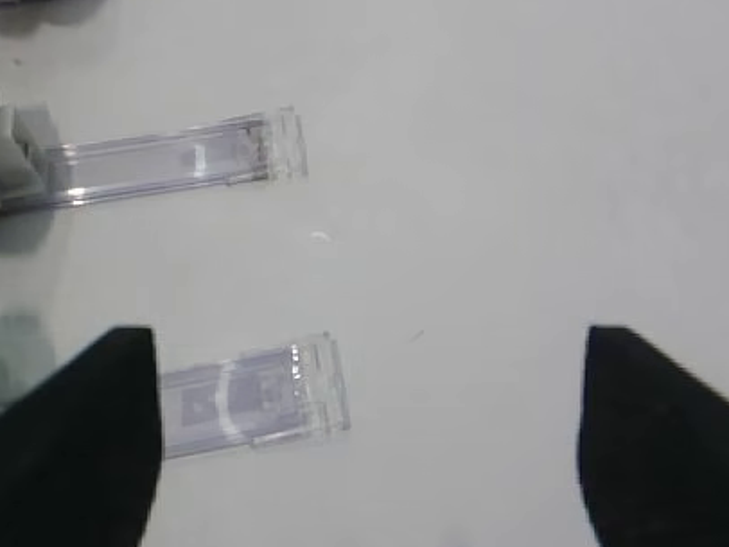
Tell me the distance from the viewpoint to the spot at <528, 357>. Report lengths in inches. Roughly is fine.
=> Looks like 13 in.
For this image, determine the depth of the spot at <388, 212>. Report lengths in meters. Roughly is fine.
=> It's roughly 0.37 m from the lens.
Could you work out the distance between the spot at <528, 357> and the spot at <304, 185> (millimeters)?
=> Somewhere around 122 mm.
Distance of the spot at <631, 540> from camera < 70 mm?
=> No
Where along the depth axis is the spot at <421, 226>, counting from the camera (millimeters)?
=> It's about 369 mm away.
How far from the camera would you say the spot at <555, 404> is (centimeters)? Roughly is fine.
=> Somewhere near 33 cm.
